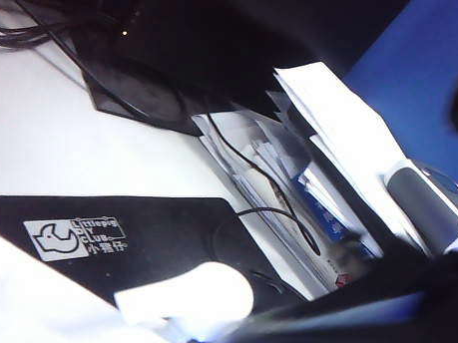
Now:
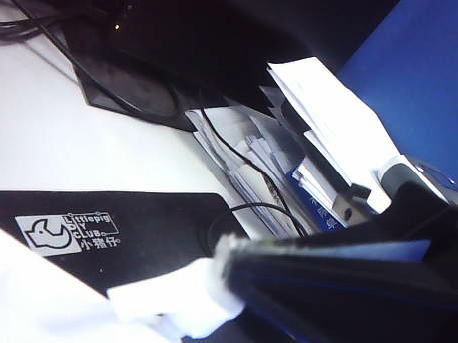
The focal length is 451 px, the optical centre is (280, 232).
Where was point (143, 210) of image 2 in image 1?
[149, 215]
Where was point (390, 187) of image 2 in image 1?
[396, 192]
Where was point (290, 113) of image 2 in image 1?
[296, 118]
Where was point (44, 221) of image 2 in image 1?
[52, 226]
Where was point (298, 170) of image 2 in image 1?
[304, 174]
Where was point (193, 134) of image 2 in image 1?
[199, 138]
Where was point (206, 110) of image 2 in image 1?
[212, 115]
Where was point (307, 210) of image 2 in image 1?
[313, 214]
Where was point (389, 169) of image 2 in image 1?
[395, 173]
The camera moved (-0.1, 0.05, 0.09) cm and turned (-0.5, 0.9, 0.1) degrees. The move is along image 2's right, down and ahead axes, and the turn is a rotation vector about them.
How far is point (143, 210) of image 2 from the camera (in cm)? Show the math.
Same point in image 1: (149, 215)
Lens distortion: small
Corrected for the turn = (149, 215) rotated by (0.5, -0.9, -0.1) degrees = (141, 211)
Shift in x = 141 - 143 = -2 px, too small to triangulate
Depth by eye ~ 38.9 cm
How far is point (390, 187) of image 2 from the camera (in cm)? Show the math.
Same point in image 1: (396, 192)
Lens distortion: small
Corrected for the turn = (396, 192) rotated by (0.5, -0.9, -0.1) degrees = (388, 188)
Shift in x = 388 - 390 = -2 px, too small to triangulate
Depth by eye ~ 49.6 cm
